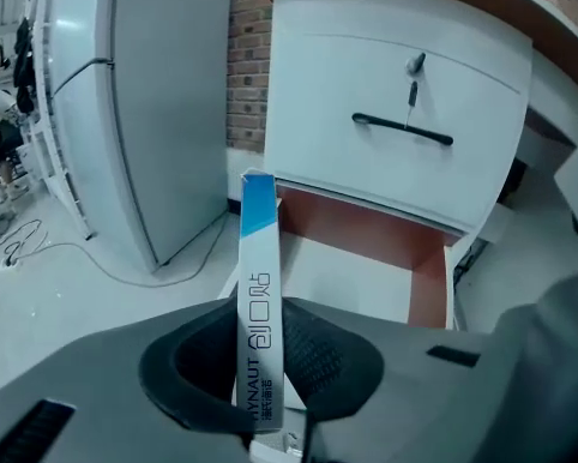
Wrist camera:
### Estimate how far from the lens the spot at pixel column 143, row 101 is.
It's about 31.3 cm away.

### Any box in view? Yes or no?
Yes.

